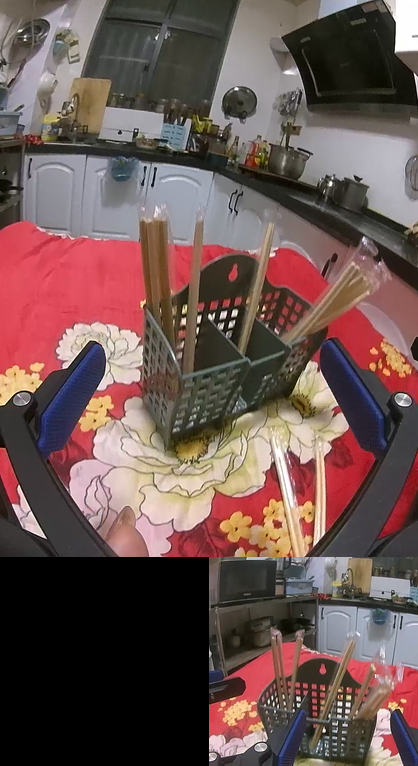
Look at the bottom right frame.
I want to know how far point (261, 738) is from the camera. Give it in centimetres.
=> I'd estimate 32.5 cm.
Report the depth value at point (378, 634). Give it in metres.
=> Depth: 1.639 m.
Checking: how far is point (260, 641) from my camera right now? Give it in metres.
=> Approximately 1.309 m.
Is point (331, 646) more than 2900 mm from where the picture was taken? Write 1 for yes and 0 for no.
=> 0
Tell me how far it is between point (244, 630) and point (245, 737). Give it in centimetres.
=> Estimated: 116.5 cm.
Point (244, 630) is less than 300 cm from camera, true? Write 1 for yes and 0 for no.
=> 1
